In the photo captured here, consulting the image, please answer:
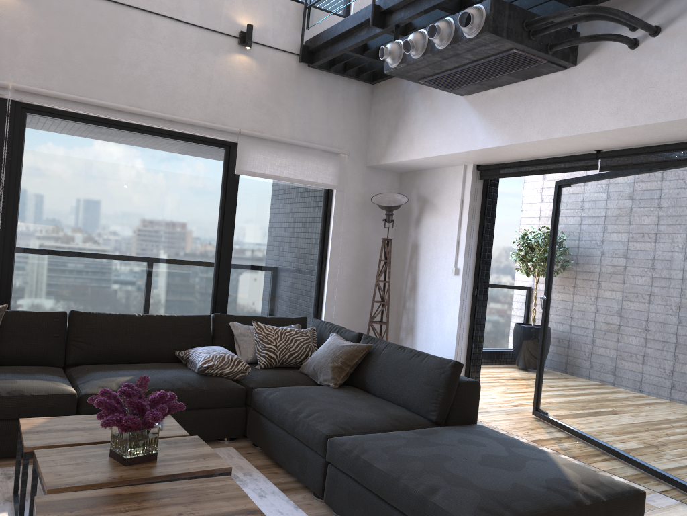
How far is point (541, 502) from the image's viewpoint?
2234mm

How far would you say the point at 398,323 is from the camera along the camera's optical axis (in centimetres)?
554

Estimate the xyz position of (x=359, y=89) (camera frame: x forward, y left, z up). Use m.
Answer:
(5.39, -0.15, 1.61)

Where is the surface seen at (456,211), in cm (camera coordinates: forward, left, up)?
(496, -94, 46)

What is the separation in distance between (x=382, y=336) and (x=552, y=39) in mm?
2918

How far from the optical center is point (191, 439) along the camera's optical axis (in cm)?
258

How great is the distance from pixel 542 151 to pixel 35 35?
3547 mm

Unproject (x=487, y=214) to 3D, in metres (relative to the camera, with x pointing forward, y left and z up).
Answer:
(4.95, -1.20, 0.44)

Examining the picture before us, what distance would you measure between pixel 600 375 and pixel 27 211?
4303 mm

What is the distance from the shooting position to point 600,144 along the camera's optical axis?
372 centimetres

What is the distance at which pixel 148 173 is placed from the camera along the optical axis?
4563 mm

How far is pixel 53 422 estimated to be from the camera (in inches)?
104

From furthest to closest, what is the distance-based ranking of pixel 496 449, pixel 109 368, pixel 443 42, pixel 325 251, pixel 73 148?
pixel 325 251 → pixel 73 148 → pixel 109 368 → pixel 443 42 → pixel 496 449

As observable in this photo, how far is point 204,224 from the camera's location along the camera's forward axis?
481cm

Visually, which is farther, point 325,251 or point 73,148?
point 325,251

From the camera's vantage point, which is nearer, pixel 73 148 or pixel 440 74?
pixel 440 74

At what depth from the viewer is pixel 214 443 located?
3.62 m

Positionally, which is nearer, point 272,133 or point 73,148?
point 73,148

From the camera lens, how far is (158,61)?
447 cm

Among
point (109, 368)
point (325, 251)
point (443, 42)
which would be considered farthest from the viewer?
point (325, 251)

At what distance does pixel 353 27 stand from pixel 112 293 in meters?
2.69

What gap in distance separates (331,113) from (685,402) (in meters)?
3.50

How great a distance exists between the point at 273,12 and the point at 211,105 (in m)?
0.97
